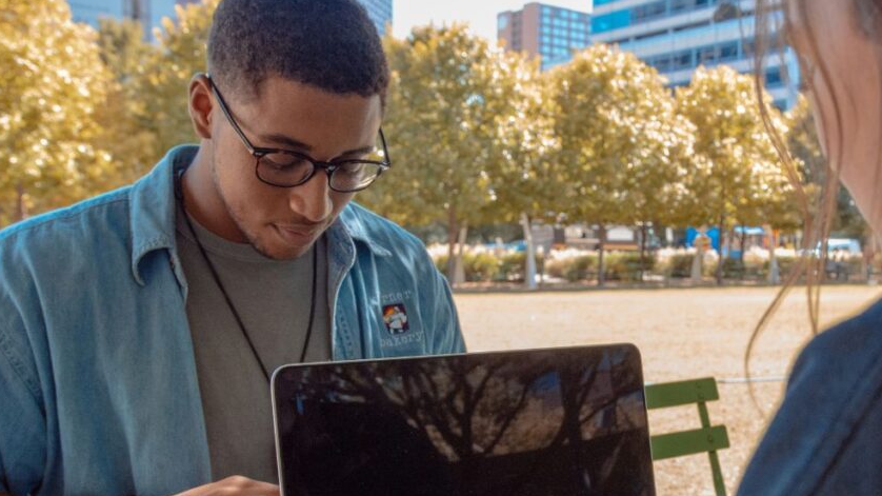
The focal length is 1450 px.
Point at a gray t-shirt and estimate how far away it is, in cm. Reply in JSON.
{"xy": [232, 352], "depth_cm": 127.8}
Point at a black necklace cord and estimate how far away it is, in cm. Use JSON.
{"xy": [226, 295], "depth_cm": 129.1}
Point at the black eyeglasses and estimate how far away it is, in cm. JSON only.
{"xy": [303, 165], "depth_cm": 123.5}
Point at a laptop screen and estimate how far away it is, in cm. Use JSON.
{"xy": [460, 494], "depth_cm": 95.3}
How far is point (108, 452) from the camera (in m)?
1.178
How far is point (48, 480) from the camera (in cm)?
118.0
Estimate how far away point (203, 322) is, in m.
1.271
